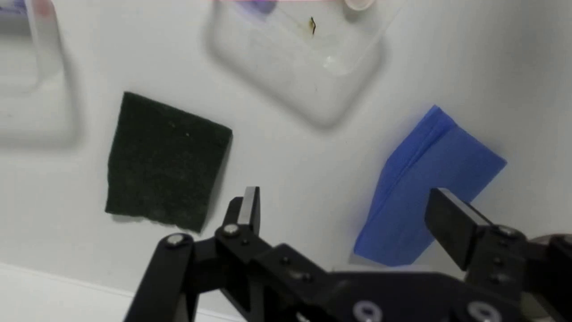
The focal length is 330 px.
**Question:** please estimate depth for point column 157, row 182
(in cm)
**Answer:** 37.9 cm

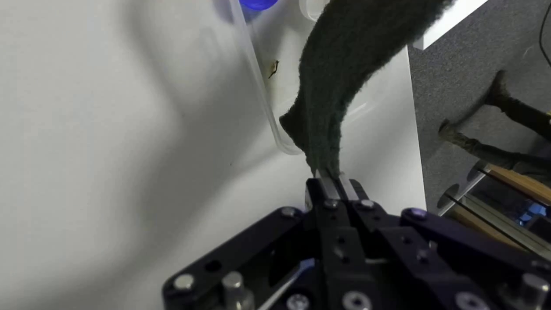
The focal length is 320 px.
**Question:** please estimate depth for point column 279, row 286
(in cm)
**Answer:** 11.8 cm

